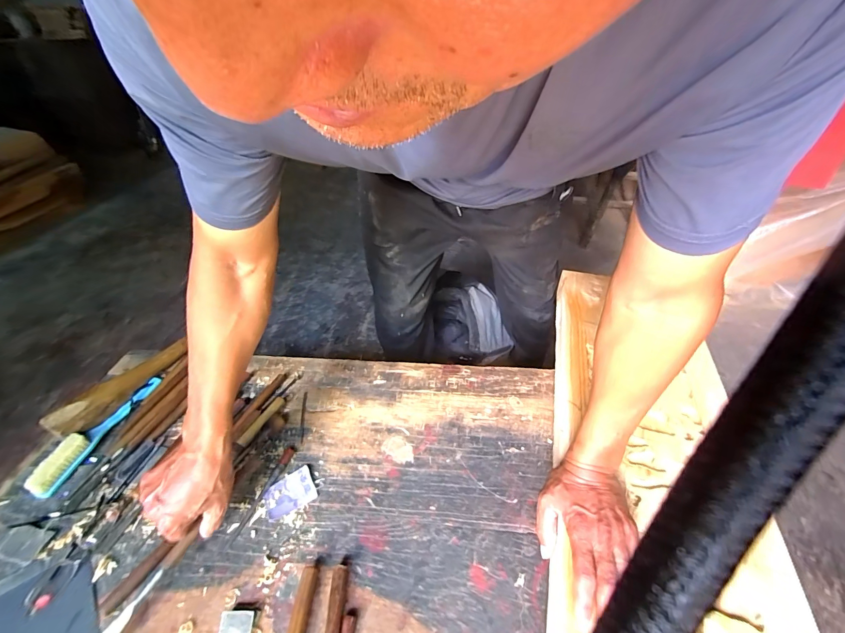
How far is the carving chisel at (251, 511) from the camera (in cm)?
53.5
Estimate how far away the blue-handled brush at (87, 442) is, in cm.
61.6
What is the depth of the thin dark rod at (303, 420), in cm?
63.6
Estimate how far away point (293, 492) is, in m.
0.533
